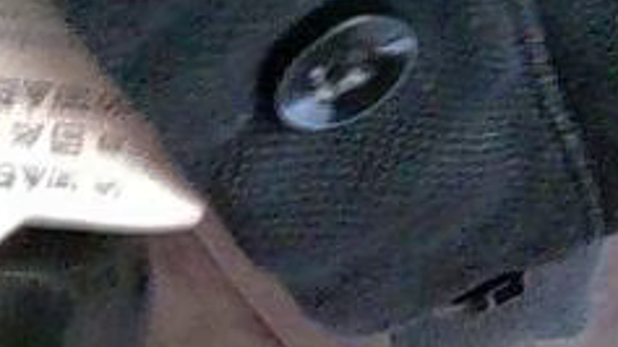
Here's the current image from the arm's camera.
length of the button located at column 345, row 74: 1.2 cm
